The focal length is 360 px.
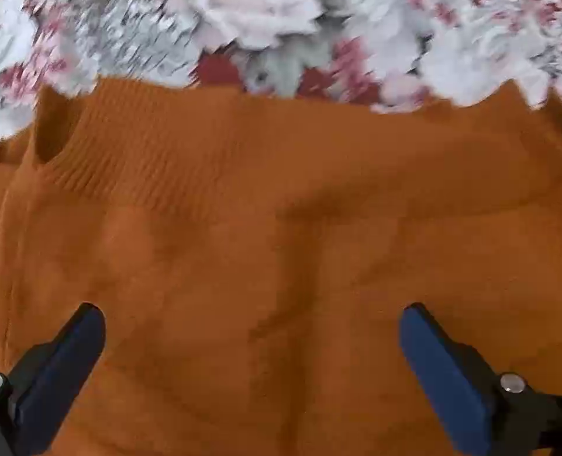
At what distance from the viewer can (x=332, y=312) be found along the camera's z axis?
0.132 m

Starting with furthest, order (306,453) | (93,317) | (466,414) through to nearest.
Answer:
(306,453)
(93,317)
(466,414)

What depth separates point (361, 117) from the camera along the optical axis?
0.150 metres

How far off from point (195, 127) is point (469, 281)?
133mm

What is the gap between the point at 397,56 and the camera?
0.171 m

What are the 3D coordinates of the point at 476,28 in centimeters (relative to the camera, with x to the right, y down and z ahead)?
(12.5, -12.0, 17.3)

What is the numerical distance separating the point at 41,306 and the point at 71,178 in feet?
0.184

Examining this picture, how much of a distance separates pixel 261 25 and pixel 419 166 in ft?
0.341

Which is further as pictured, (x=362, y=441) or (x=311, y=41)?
(x=311, y=41)

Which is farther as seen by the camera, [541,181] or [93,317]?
[541,181]

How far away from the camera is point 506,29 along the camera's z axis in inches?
6.87

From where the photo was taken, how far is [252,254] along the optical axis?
0.455 ft

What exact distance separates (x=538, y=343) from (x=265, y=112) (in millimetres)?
160

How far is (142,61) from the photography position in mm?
160

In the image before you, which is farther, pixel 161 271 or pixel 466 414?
pixel 161 271

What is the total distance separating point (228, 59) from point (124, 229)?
0.097 meters

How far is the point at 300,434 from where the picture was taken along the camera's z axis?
0.121 meters

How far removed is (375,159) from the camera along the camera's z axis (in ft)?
0.464

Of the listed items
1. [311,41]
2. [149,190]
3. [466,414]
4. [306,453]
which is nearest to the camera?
[466,414]

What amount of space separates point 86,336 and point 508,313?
0.158 m

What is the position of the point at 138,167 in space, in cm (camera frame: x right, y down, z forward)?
(-6.0, -2.5, 14.2)

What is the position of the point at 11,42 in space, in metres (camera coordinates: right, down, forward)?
(-0.166, -0.114, 0.154)

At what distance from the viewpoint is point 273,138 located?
148 mm
